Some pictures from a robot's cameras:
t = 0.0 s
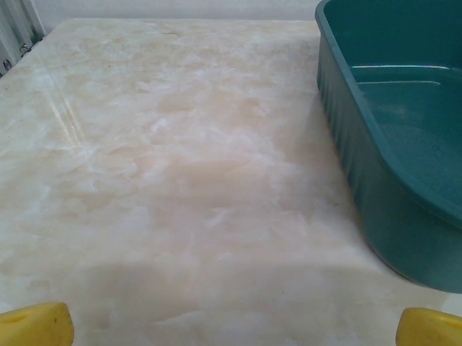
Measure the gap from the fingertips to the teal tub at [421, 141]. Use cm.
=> Roughly 21.0 centimetres.
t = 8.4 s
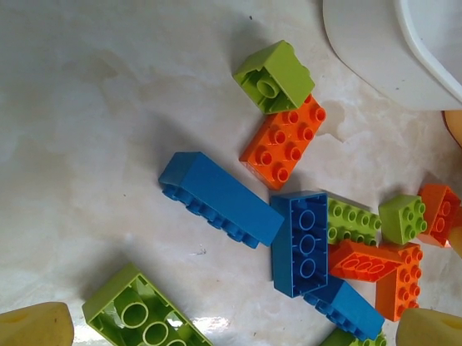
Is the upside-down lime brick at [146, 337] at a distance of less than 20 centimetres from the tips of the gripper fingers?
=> yes
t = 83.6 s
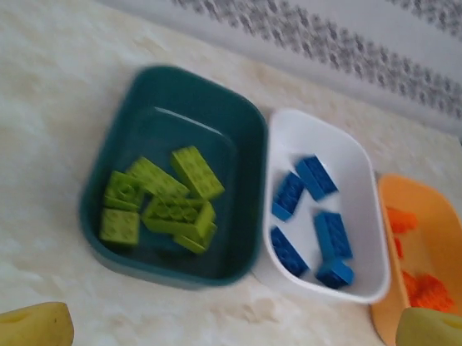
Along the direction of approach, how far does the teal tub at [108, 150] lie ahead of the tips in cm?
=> Around 22.2 centimetres to go.
